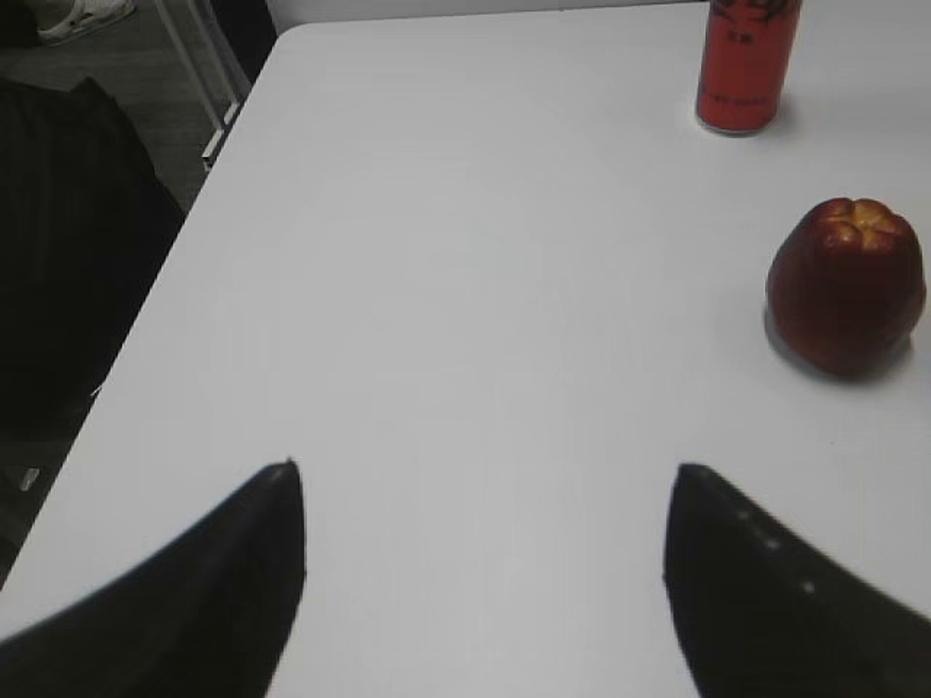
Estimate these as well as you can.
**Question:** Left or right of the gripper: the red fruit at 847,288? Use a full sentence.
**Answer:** To grasp the red fruit at 847,288, the jaws have to slide right.

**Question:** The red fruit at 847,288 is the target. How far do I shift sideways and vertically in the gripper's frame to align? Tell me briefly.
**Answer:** You'd move 16.8 centimeters to the right and 2.5 centimeters down.

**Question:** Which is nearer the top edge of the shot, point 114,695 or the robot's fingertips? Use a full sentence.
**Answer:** The robot's fingertips are nearer the top of the shot than point 114,695.

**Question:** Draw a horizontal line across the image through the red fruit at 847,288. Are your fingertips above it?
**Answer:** No.

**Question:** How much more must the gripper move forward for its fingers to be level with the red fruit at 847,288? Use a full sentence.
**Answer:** In the pointing direction, the distance still to close between the jaws and the red fruit at 847,288 is 21.1 centimeters.

